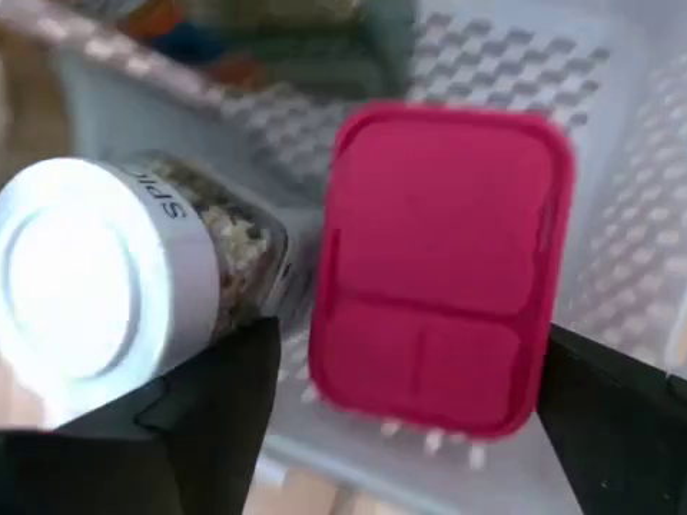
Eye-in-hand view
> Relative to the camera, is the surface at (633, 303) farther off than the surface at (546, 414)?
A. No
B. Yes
B
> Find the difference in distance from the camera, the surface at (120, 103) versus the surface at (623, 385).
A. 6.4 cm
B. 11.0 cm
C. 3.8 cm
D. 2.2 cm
C
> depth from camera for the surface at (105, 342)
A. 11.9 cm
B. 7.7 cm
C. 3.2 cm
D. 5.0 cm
B
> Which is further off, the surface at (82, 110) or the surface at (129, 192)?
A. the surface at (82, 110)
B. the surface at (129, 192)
A
